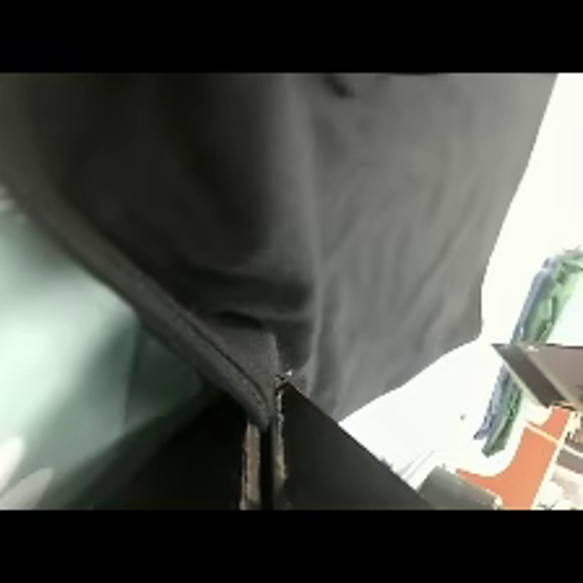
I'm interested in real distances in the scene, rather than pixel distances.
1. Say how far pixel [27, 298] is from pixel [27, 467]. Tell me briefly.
approx 0.057 m
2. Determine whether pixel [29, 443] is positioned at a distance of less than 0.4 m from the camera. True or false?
true
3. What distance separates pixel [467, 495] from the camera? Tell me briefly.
Pixel [467, 495] sits about 0.648 m away.
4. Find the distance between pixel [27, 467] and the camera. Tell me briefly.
It's about 0.188 m away.
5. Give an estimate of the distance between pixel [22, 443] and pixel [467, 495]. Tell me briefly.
I get 0.564 m.
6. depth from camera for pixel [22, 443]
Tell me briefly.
0.183 m or so.
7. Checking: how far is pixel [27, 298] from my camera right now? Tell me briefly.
Somewhere near 0.164 m.
